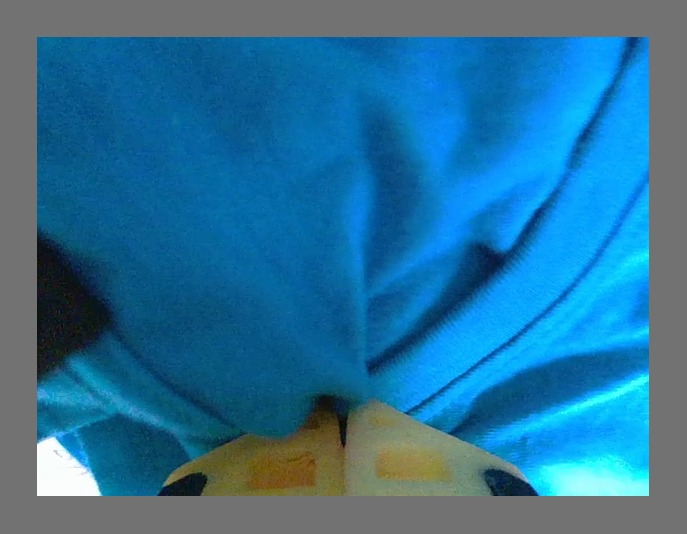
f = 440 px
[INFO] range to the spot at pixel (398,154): 8 cm
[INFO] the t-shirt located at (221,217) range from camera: 7 cm
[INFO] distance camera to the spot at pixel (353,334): 8 cm
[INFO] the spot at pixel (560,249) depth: 9 cm
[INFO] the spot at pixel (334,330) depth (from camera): 8 cm
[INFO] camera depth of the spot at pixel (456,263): 9 cm
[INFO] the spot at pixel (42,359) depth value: 7 cm
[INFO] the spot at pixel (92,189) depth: 7 cm
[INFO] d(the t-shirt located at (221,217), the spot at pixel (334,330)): 3 cm
